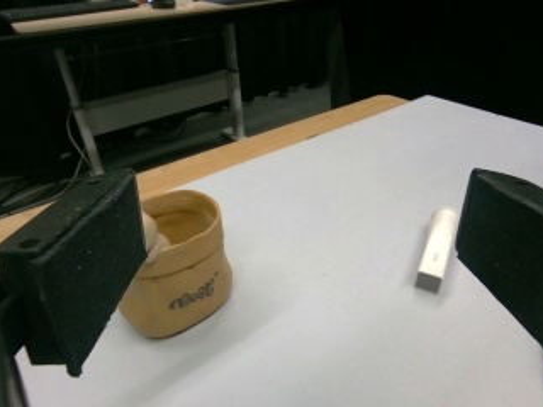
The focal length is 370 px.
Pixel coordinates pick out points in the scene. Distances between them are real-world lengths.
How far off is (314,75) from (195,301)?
272.5cm

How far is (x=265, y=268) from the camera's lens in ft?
1.046

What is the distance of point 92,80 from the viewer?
184.9 cm

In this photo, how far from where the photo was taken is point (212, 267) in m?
0.256

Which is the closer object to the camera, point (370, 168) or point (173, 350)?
point (173, 350)

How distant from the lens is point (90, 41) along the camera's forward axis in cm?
96.5

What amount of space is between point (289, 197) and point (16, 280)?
0.355 m

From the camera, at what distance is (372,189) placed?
1.362 feet

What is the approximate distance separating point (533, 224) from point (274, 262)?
0.852ft

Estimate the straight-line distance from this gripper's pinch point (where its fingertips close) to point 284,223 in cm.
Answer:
26.0

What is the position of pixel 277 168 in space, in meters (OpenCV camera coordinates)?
(0.007, -0.044, 0.463)

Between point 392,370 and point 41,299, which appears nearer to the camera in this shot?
point 41,299

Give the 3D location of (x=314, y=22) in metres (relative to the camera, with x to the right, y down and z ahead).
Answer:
(0.298, -1.245, 2.527)

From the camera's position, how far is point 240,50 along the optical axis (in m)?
2.320

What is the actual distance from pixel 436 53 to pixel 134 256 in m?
1.252

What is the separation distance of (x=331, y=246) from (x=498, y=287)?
253 millimetres

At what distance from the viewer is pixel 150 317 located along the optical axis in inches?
9.75

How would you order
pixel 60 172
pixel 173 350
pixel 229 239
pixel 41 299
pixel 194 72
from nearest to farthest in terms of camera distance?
pixel 41 299
pixel 173 350
pixel 229 239
pixel 60 172
pixel 194 72

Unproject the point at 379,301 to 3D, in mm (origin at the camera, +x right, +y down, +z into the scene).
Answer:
(83, 75, 282)

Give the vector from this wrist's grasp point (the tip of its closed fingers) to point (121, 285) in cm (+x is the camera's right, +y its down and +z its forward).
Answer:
(-4.5, 1.7, -2.7)

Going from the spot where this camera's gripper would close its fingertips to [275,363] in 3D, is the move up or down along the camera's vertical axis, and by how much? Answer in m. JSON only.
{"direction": "down", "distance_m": 0.104}

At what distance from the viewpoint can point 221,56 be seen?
7.230 ft

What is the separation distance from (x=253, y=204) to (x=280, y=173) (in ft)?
0.234

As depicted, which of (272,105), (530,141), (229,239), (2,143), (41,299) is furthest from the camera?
(272,105)

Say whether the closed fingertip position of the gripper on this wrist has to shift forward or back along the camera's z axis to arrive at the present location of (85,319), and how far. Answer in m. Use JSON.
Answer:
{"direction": "back", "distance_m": 0.040}

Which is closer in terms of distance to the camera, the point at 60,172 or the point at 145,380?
the point at 145,380

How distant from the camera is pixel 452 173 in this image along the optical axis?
43.5 centimetres
